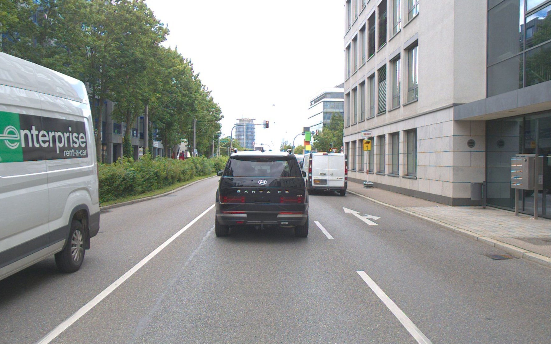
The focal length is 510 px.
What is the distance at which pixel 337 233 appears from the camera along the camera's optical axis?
36.6 feet

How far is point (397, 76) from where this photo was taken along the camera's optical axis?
1024 inches

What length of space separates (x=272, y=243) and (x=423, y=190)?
1253 centimetres

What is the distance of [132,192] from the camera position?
21130mm

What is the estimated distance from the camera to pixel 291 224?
9345mm

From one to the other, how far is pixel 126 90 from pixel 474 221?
95.3ft

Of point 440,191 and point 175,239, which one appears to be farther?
point 440,191

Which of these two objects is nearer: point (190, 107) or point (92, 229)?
point (92, 229)

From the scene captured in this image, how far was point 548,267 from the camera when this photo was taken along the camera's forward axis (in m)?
7.79

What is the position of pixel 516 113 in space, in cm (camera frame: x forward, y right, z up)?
(1466, 690, 160)

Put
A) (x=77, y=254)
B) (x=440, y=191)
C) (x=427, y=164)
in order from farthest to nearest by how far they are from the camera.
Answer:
(x=427, y=164)
(x=440, y=191)
(x=77, y=254)

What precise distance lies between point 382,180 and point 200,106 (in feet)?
150

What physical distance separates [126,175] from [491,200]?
44.1 feet

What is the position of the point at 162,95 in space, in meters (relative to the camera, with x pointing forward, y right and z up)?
(51.20, -11.37, 7.36)

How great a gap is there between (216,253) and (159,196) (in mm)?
14970

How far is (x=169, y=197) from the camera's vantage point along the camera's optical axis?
74.6 feet

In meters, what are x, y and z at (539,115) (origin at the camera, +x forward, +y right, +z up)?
(15.21, 7.83, 1.60)

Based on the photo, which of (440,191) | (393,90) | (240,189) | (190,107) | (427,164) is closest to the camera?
(240,189)

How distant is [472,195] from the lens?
16.9 meters

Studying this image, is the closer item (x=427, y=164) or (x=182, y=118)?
(x=427, y=164)

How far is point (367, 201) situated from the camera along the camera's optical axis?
20.6m

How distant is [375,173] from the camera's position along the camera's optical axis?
2923 centimetres

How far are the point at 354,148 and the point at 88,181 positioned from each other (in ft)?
100
